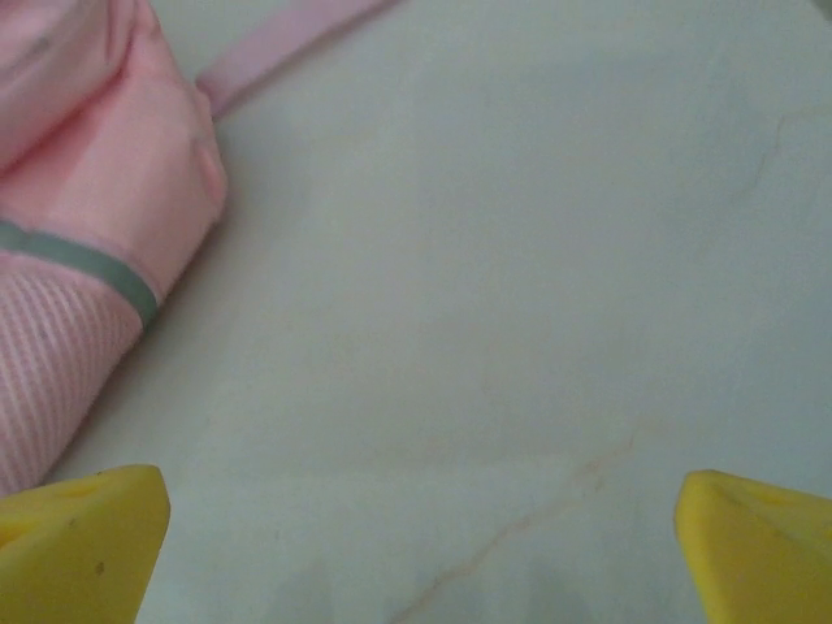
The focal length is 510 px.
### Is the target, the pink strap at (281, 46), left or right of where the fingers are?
left

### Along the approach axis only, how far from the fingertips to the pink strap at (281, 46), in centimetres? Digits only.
25.9

